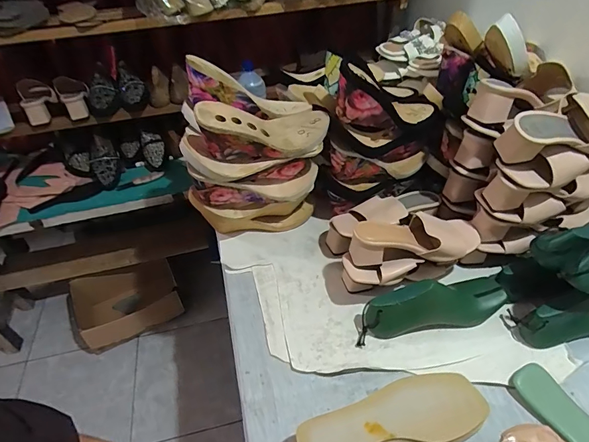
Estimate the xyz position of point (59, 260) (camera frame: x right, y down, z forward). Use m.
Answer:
(-0.895, 0.151, 1.490)

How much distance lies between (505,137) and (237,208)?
0.47 meters

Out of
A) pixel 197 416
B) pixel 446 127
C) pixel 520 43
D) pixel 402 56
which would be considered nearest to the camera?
pixel 520 43

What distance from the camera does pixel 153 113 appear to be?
115.4 cm

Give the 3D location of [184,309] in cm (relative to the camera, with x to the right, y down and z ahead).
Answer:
(-43.3, 34.8, 152.7)

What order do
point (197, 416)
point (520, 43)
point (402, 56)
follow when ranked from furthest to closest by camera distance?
point (197, 416)
point (402, 56)
point (520, 43)

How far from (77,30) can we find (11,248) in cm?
104.5

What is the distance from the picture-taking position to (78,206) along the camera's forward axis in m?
1.13

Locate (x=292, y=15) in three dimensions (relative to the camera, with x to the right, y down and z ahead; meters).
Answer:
(-0.004, -0.558, 1.051)

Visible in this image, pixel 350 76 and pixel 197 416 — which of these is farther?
pixel 197 416

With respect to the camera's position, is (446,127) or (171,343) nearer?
(446,127)

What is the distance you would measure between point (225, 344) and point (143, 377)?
0.31 m

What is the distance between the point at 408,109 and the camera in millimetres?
733

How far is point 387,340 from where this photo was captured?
0.64 m

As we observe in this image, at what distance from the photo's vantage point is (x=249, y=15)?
1004mm

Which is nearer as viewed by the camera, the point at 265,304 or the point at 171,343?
the point at 265,304

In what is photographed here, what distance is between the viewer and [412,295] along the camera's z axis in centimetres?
59.9

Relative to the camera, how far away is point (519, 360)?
601 millimetres

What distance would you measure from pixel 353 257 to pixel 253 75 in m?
0.68

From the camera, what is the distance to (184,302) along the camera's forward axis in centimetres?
153.7

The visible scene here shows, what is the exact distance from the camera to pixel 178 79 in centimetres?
113.8

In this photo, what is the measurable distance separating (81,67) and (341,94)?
96.7 cm

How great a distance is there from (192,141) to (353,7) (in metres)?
0.75
